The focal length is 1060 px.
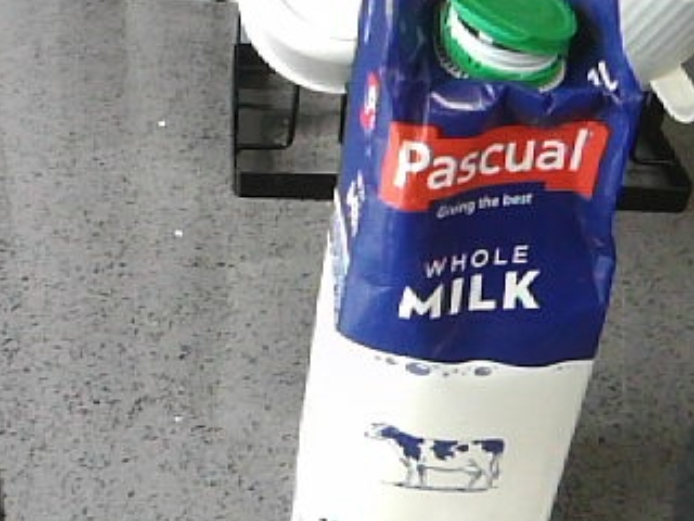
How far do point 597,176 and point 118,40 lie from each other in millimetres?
424

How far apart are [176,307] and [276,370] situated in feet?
0.174

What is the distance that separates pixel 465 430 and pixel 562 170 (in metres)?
0.077

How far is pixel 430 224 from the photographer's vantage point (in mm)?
240

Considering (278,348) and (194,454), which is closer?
(194,454)

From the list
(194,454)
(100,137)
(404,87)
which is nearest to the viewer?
(404,87)

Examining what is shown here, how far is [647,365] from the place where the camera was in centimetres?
43.0

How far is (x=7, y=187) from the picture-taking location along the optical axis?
0.488 meters

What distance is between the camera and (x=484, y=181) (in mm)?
241

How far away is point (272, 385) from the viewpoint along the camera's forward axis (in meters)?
0.404

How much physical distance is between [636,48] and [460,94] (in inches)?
9.95

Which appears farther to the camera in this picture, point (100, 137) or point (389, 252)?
point (100, 137)

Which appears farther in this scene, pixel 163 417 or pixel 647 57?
pixel 647 57

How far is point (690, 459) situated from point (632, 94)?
0.138 metres

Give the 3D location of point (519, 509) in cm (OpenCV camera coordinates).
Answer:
(4.9, 7.1, 30.4)

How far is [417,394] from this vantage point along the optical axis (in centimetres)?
27.1

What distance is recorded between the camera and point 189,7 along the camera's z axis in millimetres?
648

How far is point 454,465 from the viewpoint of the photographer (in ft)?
0.951

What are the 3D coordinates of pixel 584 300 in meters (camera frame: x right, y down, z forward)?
(0.058, 0.010, 0.261)

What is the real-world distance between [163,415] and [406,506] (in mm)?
119

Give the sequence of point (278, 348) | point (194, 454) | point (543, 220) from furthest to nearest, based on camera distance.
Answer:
point (278, 348) → point (194, 454) → point (543, 220)

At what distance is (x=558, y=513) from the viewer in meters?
0.367

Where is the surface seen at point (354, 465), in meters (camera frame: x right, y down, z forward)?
(0.002, 0.056, 0.294)
